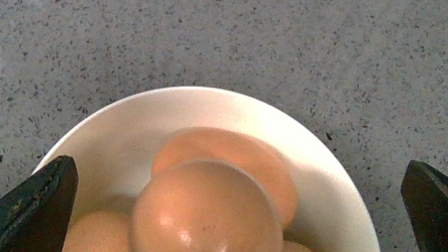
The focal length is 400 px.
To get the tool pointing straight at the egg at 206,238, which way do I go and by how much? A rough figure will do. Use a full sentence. Centering the claw on the egg at 206,238 means moving it 7 mm to the left and 7 mm down.
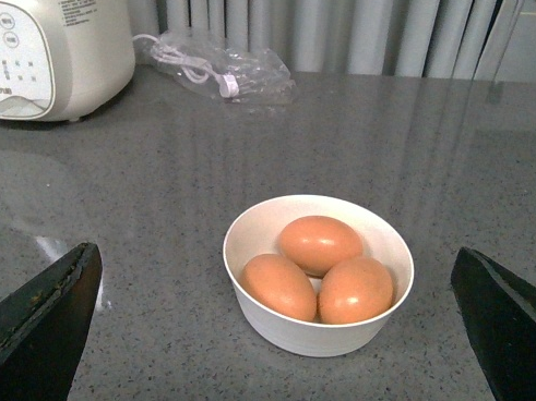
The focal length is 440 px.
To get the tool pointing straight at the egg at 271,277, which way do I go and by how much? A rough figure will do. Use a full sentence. Centering the claw on the egg at 271,277 means moving it 14 mm to the right and 119 mm down.
